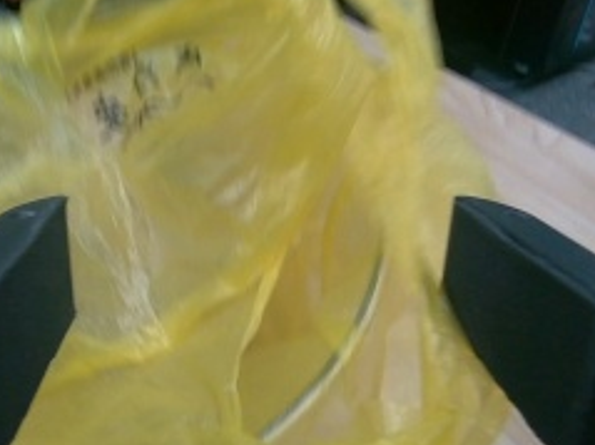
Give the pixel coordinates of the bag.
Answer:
(185, 182)

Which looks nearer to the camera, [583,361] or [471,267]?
[583,361]

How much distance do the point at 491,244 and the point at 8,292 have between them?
73 mm

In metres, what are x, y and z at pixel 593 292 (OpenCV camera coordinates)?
(0.036, 0.008, 0.073)

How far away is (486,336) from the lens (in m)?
0.095

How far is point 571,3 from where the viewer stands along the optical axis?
1.327 m

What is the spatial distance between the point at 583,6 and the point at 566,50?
0.374ft

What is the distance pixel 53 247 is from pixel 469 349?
7.4cm

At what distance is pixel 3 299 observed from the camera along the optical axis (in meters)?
0.067

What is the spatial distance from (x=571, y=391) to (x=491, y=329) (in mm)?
19

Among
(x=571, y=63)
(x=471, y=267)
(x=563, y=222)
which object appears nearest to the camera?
(x=471, y=267)

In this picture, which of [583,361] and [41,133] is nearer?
[583,361]

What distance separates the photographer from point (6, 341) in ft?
0.222

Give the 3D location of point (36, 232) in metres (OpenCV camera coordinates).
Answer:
(-0.041, 0.002, 0.079)

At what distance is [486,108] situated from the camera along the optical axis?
1.386 ft

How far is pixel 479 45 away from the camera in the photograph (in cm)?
148.9

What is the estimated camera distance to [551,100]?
1454 mm

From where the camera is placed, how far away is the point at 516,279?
0.086m
